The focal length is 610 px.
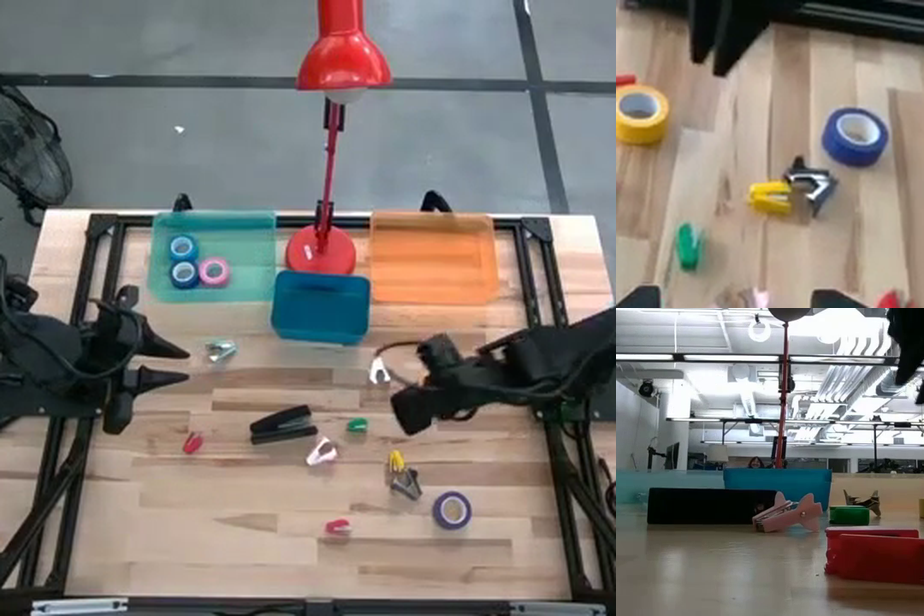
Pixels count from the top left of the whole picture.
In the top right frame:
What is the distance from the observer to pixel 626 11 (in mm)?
740

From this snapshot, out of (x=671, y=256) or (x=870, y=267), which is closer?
(x=671, y=256)

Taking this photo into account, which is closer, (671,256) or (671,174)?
(671,256)

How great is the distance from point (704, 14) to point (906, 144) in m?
0.296

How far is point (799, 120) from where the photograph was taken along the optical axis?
0.669m

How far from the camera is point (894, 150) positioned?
668 mm

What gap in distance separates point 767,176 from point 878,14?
0.317 m

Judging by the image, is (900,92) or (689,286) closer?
(689,286)

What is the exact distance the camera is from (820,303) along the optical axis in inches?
3.97

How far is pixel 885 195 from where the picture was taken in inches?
24.40

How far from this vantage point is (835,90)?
0.715 meters

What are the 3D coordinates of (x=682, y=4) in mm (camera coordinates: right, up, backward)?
(-109, 180, -750)

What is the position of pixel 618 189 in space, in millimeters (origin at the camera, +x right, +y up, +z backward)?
(-142, -33, -554)

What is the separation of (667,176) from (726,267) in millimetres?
114

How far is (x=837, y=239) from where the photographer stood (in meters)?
0.567

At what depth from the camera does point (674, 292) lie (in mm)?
493

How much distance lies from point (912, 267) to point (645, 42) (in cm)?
38.8

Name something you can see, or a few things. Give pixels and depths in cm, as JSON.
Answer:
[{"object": "yellow tape roll", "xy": [639, 116], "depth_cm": 61.3}]
